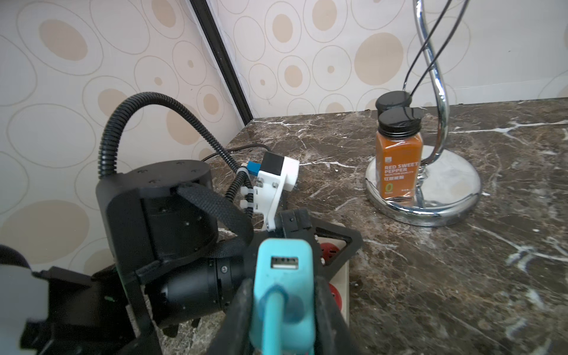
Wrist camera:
Which object, the spot at (191,342) or the spot at (396,312), has more distance to the camera? spot at (191,342)
Which object, the spot at (490,39) or the spot at (286,245), has more distance to the camera? spot at (490,39)
Which object, the spot at (267,79) or the spot at (159,14), has more distance to the camera? spot at (267,79)
Estimate the camera's range to the spot at (466,51). I need it in centimeters. 39
